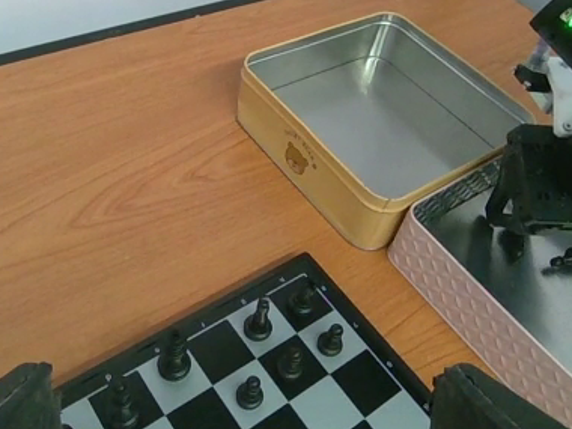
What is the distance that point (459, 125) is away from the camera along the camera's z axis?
0.548 m

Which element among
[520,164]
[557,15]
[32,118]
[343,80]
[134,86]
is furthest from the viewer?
[343,80]

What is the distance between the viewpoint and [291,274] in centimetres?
40.1

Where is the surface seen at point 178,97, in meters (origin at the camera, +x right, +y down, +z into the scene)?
(-0.096, -0.105, 0.517)

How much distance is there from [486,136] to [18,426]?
512mm

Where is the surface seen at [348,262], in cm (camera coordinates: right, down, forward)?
(4.4, 3.5, 43.5)

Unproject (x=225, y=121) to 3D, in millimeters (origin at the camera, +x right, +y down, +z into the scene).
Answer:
(-54, -81, 508)

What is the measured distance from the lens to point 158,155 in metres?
0.469

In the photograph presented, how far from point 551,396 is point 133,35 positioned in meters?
0.464

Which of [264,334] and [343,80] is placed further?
[343,80]

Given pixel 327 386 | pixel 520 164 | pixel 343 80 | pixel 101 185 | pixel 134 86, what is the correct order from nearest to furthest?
1. pixel 327 386
2. pixel 520 164
3. pixel 101 185
4. pixel 134 86
5. pixel 343 80

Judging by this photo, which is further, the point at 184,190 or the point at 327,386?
the point at 184,190

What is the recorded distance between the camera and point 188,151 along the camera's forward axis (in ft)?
1.566

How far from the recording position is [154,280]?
39.7 centimetres

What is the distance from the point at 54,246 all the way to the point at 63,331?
0.220ft

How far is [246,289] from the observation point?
385mm

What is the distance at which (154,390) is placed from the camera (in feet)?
1.094

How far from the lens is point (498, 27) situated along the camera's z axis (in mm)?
677

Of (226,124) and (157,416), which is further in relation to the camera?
(226,124)

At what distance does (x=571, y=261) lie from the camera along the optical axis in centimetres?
46.1

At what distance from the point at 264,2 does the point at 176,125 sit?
0.222m

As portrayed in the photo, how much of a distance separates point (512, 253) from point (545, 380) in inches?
4.83

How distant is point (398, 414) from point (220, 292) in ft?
0.443
